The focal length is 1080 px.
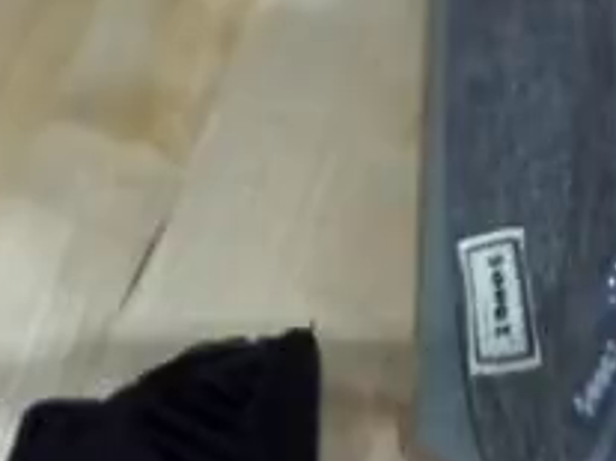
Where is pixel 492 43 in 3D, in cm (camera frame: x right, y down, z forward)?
(5.0, -5.0, 29.3)

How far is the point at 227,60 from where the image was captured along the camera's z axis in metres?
0.35

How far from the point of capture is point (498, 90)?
288mm

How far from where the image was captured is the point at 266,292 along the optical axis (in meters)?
0.33

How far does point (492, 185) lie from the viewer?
0.938ft

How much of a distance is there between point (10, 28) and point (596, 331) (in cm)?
20.6

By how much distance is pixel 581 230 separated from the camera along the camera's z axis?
253 millimetres

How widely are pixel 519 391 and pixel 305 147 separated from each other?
0.359 ft

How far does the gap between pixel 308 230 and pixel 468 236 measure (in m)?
0.06

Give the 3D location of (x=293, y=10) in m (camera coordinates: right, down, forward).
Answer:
(-0.005, -0.070, 0.351)

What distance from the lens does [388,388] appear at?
0.32m

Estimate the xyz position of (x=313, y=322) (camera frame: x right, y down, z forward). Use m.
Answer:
(0.002, 0.028, 0.327)

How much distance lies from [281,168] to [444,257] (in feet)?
0.21

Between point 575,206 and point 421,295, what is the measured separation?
0.235 ft

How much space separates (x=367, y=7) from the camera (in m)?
0.35

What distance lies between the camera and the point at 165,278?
0.33 m

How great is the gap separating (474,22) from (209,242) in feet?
0.34

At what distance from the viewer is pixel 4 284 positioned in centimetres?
32.6
